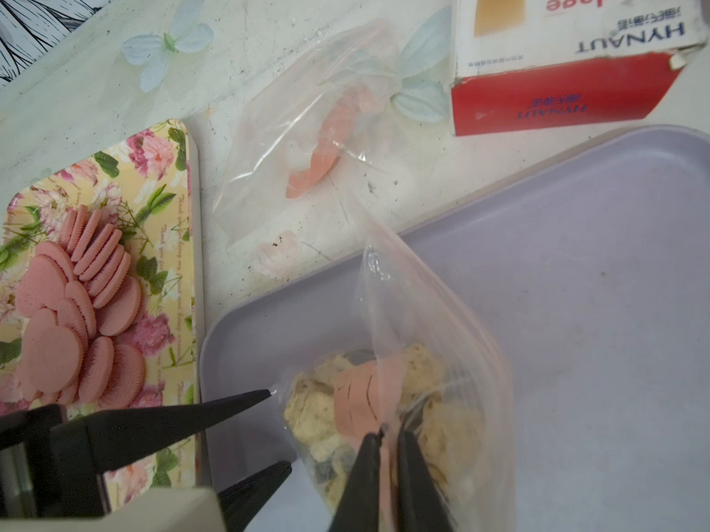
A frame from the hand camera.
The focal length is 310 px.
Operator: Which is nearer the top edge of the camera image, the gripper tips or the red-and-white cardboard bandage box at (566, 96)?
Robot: the red-and-white cardboard bandage box at (566, 96)
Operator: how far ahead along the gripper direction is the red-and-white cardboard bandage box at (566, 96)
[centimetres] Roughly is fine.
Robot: 12 cm
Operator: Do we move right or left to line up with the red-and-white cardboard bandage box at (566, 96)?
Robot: right
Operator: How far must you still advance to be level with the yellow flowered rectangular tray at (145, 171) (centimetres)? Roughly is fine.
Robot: 21 cm
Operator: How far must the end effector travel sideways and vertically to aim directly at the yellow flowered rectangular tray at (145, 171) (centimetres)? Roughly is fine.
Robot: 22 cm to the left; 4 cm up
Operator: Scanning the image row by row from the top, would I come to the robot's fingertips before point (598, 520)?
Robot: yes
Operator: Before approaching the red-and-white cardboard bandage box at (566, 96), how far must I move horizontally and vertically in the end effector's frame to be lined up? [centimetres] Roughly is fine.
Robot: 9 cm to the right; 9 cm up
